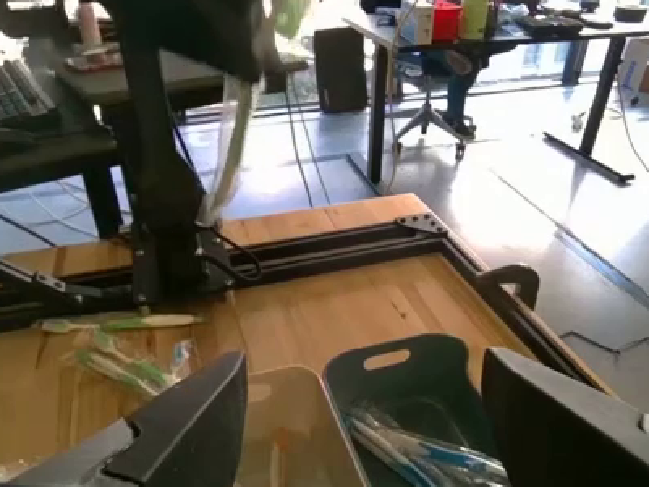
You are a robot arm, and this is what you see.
[request] I want to know the distance between the gripper fingertips and the teal bin at (436,458).
(A) 0.36 m
(B) 0.52 m
[reply] A
